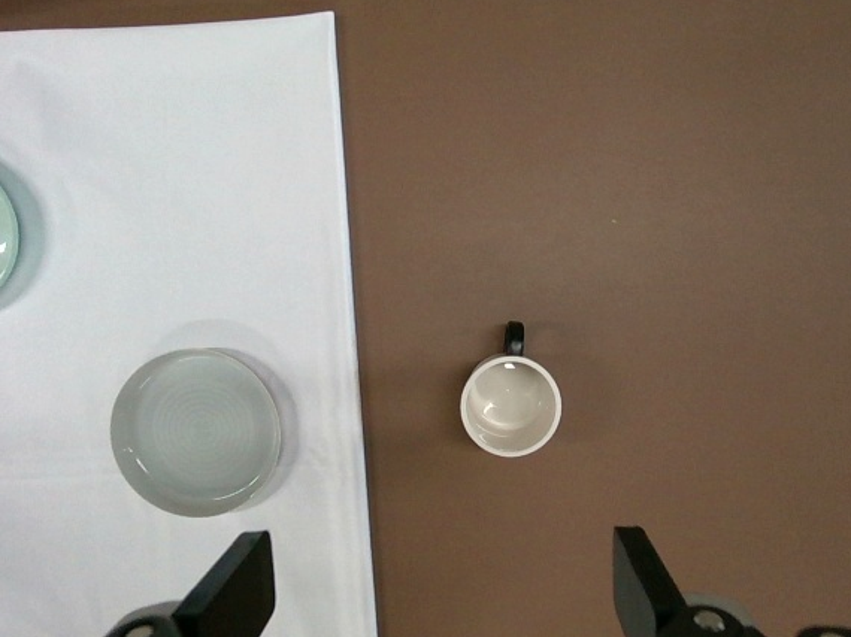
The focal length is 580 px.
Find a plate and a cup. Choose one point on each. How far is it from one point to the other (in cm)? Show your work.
Plate: pixel (194, 430), depth ≈ 63.2 cm
Cup: pixel (509, 397), depth ≈ 62.6 cm
Gap across the image ≈ 34.8 cm
Depth gap = 63.2 - 62.6 = 0.6 cm
Straight-line distance = √(gap across the image² + depth gap²) = √(34.8² + 0.6²) = 34.8 cm
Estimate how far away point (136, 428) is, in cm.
63.1
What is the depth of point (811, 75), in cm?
60.5
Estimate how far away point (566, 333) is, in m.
0.625
